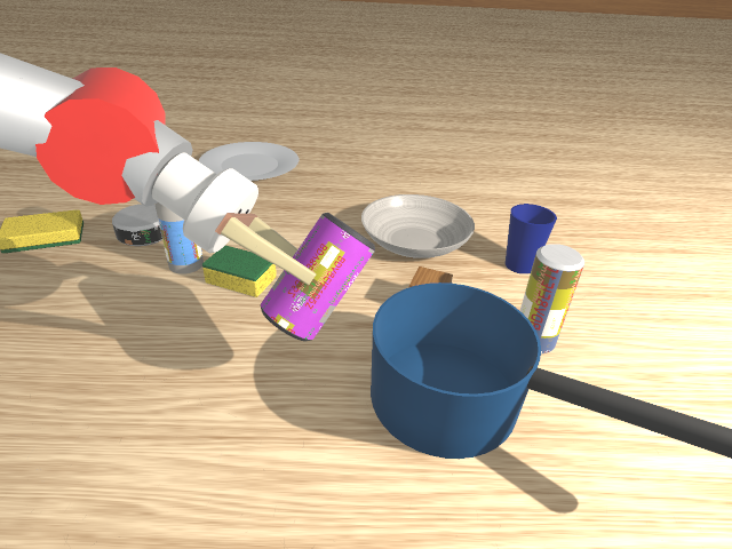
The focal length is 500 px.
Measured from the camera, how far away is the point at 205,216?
471mm

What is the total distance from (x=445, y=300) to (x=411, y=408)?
0.159 metres

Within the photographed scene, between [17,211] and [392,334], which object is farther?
[17,211]

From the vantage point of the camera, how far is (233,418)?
0.530 m

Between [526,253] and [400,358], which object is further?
[526,253]

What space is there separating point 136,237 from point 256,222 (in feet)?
1.041

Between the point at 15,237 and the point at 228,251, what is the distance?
32.6cm

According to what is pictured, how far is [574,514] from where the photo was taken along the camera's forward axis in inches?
18.07

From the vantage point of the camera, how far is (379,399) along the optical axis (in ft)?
1.705

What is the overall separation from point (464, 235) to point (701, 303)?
354mm

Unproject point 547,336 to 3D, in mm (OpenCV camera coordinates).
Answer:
(219, 75, 608)

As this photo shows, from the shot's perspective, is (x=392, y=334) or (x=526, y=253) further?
(x=526, y=253)

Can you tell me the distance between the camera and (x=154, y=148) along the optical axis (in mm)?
466

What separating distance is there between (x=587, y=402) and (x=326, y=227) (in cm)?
28.7

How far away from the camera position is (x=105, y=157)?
1.509 feet

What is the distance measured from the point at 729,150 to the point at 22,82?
1.474 m

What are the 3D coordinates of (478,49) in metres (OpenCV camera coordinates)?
(0.481, -0.960, 2.145)

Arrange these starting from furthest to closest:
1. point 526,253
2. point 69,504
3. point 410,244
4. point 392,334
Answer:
point 410,244, point 526,253, point 392,334, point 69,504

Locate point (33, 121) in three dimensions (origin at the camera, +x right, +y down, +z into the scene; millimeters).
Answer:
(-281, -129, 425)

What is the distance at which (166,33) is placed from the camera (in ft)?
7.015

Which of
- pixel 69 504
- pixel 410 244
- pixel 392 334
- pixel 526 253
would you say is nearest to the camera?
pixel 69 504

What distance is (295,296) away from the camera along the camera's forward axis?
491mm

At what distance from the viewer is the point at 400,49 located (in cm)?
207.7
